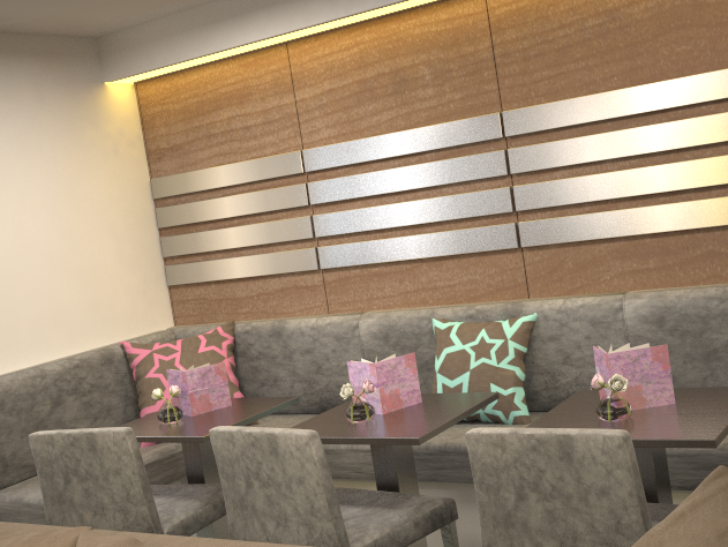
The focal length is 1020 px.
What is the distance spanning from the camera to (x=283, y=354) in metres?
4.20

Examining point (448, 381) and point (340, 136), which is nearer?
point (448, 381)

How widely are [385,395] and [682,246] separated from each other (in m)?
1.17

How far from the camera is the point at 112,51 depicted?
4.45m

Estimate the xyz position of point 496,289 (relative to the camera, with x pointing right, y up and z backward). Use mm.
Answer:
(497, -58, -3841)

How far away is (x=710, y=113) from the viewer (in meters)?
3.34

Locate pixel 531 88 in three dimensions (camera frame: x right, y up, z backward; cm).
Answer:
(60, 66, -365)

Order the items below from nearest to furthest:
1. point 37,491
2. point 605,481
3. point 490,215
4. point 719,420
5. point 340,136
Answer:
point 605,481
point 719,420
point 37,491
point 490,215
point 340,136

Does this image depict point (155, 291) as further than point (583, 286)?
Yes

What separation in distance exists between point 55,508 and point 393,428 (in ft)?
3.51

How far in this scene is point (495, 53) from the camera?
370cm

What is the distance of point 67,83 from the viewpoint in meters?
4.32

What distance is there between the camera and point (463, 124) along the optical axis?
3.80 metres

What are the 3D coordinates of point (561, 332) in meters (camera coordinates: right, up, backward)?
(0.68, -0.20, -3.54)

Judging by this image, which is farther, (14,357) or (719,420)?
(14,357)

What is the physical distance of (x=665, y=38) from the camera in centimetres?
338

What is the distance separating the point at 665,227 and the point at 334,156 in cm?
135

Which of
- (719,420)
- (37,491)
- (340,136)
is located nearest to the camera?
(719,420)

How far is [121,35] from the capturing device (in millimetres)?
4403

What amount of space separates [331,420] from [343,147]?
4.52ft

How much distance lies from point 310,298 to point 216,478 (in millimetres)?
1050

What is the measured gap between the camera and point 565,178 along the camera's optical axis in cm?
363

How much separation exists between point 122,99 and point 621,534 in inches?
127
